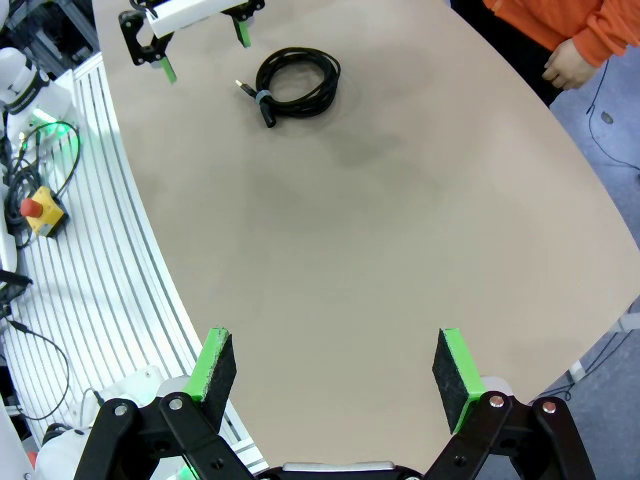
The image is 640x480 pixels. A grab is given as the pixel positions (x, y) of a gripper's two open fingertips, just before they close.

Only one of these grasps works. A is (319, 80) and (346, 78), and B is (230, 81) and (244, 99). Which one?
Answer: A

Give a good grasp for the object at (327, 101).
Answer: [[248, 81], [285, 81]]

